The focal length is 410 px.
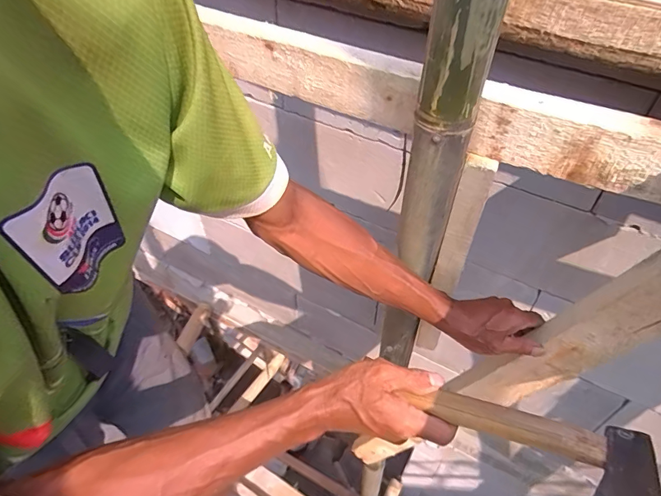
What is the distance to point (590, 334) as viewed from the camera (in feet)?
1.433

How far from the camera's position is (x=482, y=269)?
0.808 meters

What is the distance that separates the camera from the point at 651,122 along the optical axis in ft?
1.143

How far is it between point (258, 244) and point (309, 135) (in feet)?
1.441

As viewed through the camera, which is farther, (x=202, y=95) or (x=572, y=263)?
(x=572, y=263)

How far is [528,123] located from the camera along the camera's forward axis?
1.237 feet

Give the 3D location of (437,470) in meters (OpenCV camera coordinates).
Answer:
(0.421, 0.871, 1.563)

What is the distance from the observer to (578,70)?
501mm

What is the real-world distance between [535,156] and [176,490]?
1.428ft

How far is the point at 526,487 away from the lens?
1272mm

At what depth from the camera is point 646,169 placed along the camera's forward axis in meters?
0.346

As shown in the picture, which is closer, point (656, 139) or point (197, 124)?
point (197, 124)

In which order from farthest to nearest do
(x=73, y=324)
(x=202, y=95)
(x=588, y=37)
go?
(x=588, y=37)
(x=73, y=324)
(x=202, y=95)

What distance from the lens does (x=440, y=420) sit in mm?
359

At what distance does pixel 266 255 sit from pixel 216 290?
43.3cm

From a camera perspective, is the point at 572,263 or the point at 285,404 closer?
the point at 285,404

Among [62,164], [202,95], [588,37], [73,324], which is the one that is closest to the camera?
[62,164]

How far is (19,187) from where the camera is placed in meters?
0.197

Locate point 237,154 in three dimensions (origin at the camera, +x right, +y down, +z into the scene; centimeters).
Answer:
(-6.9, -7.1, 31.9)

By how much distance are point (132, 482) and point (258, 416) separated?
100 millimetres

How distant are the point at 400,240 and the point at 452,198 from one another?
9.4cm

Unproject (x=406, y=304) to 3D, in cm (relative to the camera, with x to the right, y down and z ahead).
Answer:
(9.2, 6.7, 48.0)

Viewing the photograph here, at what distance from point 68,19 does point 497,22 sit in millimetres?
272
